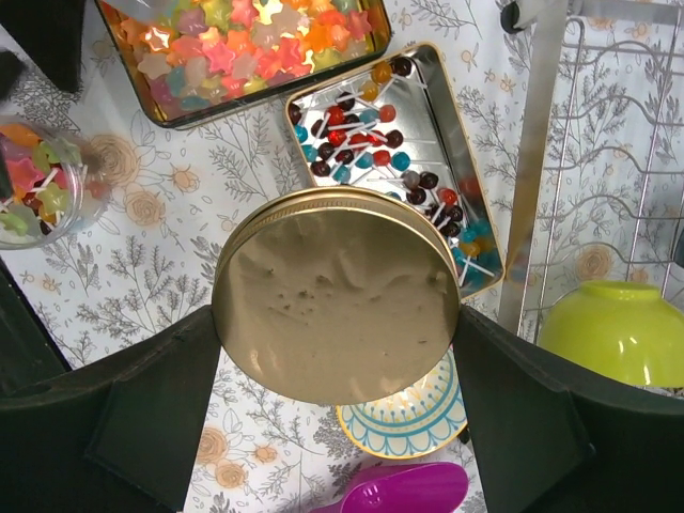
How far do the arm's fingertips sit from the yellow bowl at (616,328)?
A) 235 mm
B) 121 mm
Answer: A) 235 mm
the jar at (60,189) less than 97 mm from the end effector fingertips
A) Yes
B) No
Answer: B) No
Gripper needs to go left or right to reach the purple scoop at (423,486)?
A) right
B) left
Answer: A) right
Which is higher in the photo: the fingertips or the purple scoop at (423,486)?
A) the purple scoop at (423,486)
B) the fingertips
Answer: B) the fingertips
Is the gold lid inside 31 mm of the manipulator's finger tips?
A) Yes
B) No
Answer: A) Yes
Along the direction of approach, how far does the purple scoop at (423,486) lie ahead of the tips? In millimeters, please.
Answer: 10 mm.
